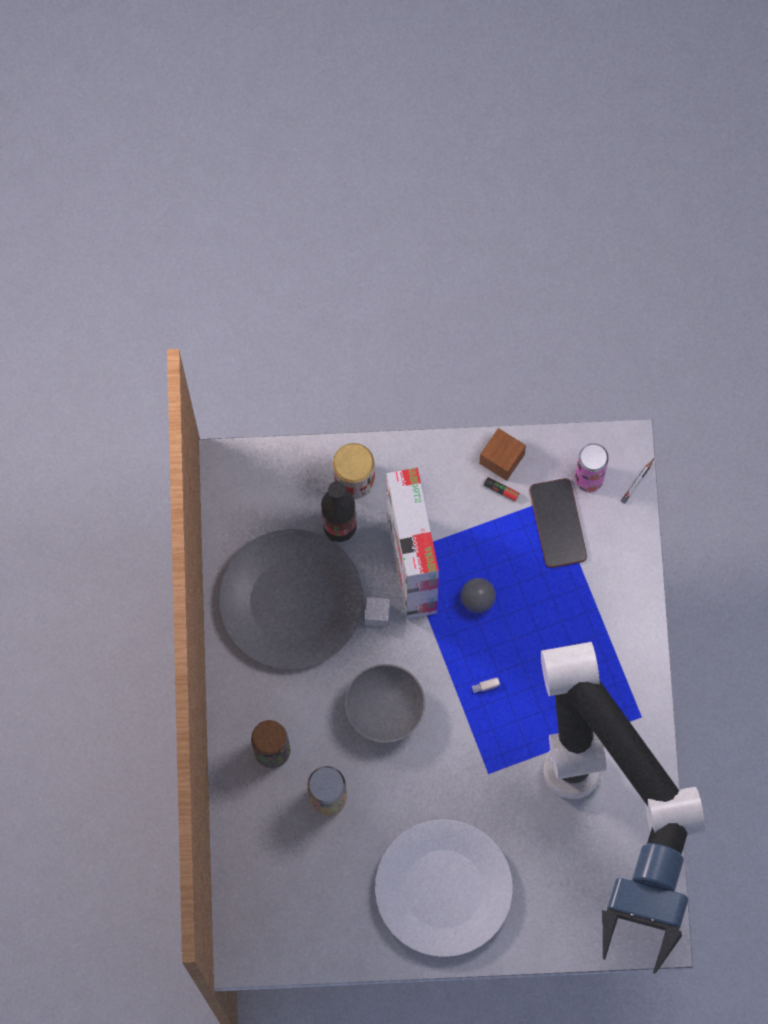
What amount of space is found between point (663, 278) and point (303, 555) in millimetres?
1309

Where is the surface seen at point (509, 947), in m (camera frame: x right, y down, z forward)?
(0.217, 0.752, 4.860)

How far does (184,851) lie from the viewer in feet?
14.582

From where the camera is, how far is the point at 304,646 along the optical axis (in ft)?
16.412

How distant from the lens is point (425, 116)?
607.4 centimetres

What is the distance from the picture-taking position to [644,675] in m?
4.991

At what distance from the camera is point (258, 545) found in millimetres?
5044

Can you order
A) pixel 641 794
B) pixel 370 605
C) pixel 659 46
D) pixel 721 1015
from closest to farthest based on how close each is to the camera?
1. pixel 641 794
2. pixel 370 605
3. pixel 721 1015
4. pixel 659 46

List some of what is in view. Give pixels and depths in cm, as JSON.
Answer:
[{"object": "plate", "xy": [291, 599], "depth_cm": 503.1}, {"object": "pencil", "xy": [636, 482], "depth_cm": 508.0}]

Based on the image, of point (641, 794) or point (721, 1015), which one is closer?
point (641, 794)

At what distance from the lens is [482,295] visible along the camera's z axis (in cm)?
595.9

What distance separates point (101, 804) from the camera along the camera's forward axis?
222.99 inches

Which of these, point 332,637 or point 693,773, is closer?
point 332,637

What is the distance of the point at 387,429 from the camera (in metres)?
5.879

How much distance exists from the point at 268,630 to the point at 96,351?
44.91 inches

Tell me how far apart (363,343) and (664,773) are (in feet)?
5.215

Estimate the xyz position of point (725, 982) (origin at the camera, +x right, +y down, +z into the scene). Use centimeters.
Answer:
(67.4, 92.9, 555.6)

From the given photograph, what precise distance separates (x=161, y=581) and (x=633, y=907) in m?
1.571
